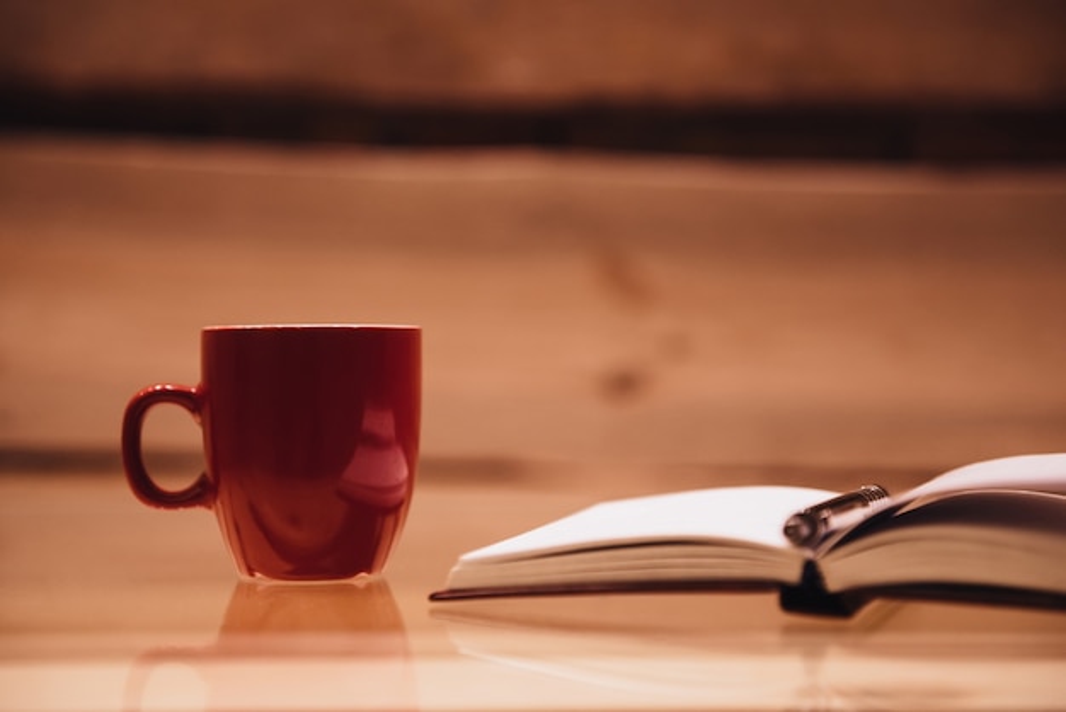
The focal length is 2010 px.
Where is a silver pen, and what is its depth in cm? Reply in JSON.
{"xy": [835, 515], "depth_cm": 73.0}
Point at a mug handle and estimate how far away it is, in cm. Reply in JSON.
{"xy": [137, 455], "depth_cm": 79.9}
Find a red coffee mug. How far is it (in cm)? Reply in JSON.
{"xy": [297, 445], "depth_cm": 76.3}
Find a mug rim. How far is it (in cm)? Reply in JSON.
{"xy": [309, 327], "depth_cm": 76.0}
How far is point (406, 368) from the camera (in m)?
0.784
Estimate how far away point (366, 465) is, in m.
0.772
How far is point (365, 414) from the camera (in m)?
0.770
